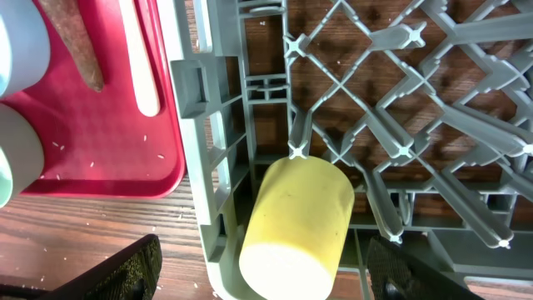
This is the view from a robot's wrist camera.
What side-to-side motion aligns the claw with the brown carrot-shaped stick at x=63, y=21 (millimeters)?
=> left by 162mm
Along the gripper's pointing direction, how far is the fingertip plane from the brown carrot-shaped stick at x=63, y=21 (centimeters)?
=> about 16.5cm
